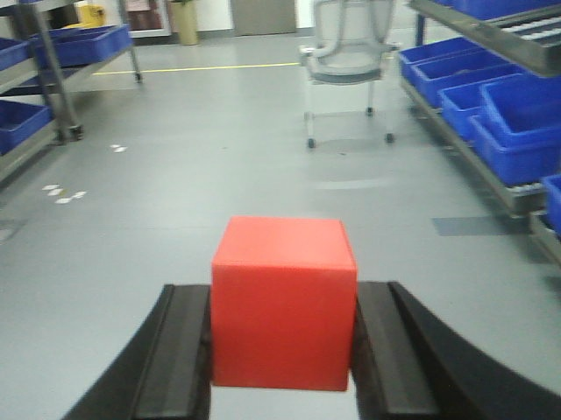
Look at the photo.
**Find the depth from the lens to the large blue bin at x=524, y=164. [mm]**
1612 mm

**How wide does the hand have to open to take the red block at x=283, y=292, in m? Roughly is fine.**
0.04 m

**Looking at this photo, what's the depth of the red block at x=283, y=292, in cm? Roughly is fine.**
11 cm

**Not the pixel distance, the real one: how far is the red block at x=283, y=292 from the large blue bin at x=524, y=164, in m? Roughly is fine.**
1.77 m

